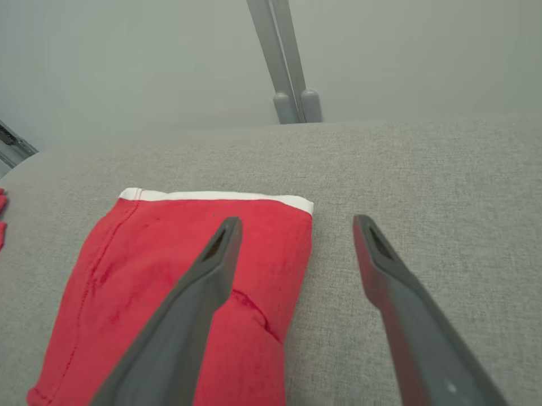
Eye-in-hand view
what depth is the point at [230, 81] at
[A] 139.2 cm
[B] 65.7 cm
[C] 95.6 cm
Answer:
[B]
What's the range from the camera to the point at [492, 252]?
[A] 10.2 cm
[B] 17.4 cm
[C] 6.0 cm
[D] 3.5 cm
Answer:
[B]
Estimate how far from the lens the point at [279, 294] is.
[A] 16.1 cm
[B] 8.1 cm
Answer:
[A]
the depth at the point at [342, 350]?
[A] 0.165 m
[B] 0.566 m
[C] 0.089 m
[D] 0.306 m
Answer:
[A]
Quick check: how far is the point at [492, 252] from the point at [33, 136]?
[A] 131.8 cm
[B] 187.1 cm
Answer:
[A]
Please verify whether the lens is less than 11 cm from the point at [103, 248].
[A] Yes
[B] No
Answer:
[B]
